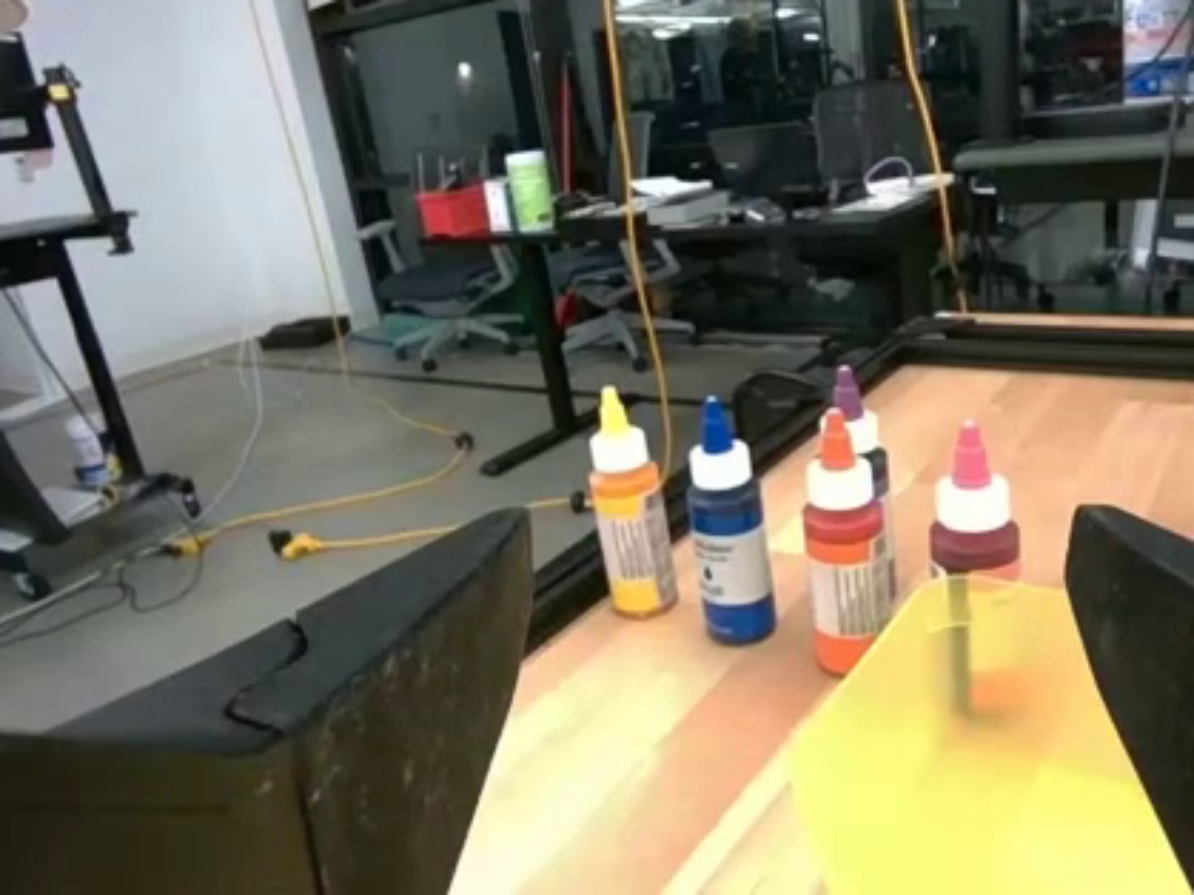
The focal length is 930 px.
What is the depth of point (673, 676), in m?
0.441
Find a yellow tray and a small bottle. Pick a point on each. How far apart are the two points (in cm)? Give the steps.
Yellow tray: at (961, 799), depth ≈ 34.3 cm
Small bottle: at (728, 494), depth ≈ 43.6 cm
Offset across the image ≈ 13.6 cm
Depth offset = 43.6 - 34.3 = 9.3 cm
Total distance = √(offset across the image² + depth offset²) = √(13.6² + 9.3²) = 16.5 cm
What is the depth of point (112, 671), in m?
2.273
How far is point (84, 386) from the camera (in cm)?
360.2
